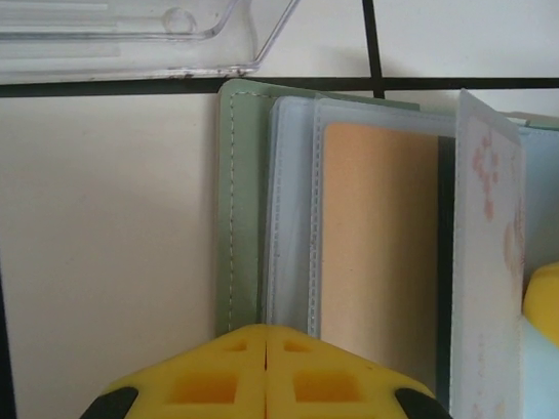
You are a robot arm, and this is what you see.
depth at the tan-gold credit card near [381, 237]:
10.5 cm
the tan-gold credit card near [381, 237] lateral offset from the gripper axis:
Right by 3.0 cm
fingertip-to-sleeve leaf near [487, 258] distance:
5.7 cm
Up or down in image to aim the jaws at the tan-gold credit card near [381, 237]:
Up
